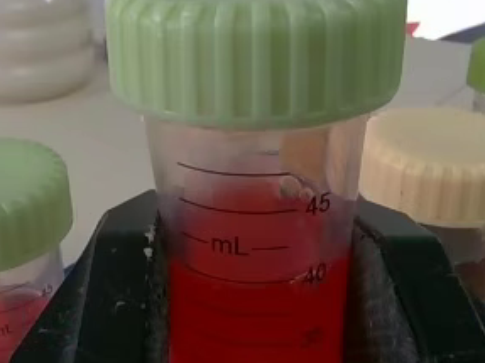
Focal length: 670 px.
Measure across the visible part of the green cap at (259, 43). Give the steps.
True size ≈ 3.0 cm
Edges: (108, 43), (403, 43)
Size in pixels = 403 - 108 = 295 px
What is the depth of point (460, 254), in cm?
13.3
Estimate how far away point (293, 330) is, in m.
0.079
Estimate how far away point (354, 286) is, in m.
0.083
